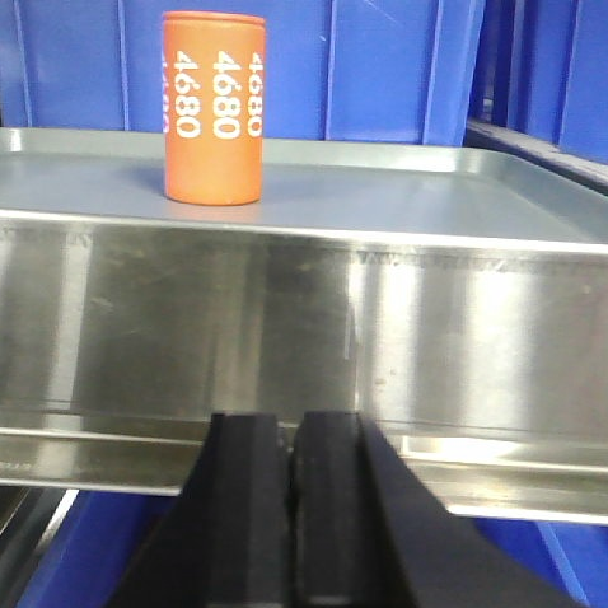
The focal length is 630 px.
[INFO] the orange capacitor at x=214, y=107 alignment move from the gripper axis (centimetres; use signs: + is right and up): [-2.8, 4.5]
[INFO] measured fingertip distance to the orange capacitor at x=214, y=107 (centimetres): 18.7
